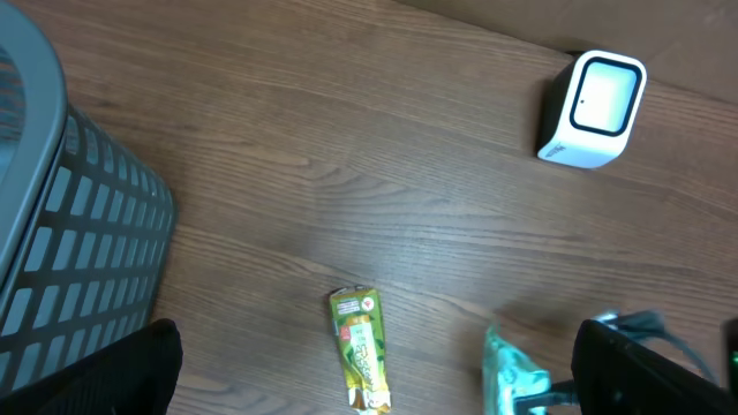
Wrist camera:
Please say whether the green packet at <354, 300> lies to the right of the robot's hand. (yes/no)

no

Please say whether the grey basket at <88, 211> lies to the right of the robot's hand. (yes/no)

no

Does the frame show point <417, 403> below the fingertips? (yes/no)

yes

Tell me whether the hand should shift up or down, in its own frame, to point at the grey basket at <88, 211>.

down

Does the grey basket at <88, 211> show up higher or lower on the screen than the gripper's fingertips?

higher

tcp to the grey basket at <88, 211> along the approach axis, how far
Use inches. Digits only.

6.1

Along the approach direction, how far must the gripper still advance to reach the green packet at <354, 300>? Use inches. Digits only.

10.2

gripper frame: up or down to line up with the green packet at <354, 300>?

down

